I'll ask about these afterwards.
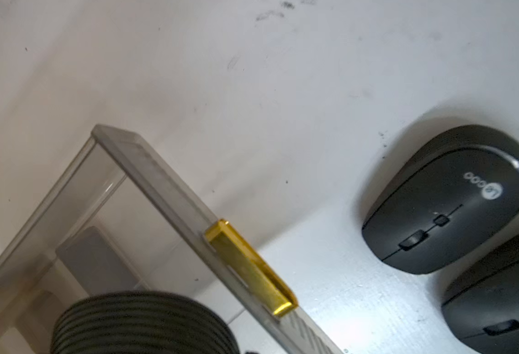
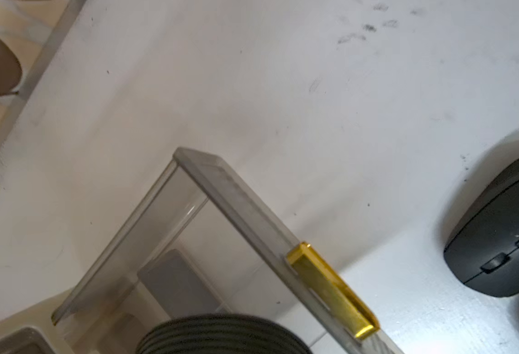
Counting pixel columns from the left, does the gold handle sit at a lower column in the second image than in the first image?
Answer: No
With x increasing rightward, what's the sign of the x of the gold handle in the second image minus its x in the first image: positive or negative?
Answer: Positive
